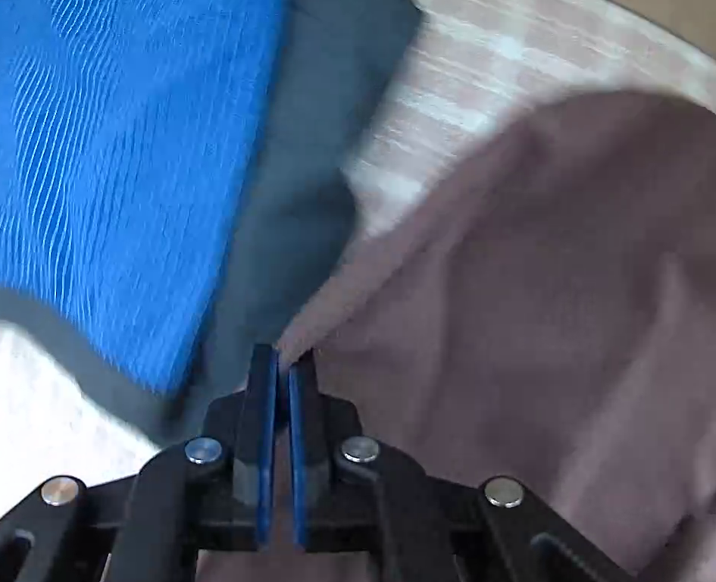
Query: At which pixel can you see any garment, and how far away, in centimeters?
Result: (584, 292), 14.1 centimeters
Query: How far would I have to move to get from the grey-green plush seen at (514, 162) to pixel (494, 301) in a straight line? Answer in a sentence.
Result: I don't see a grey-green plush.
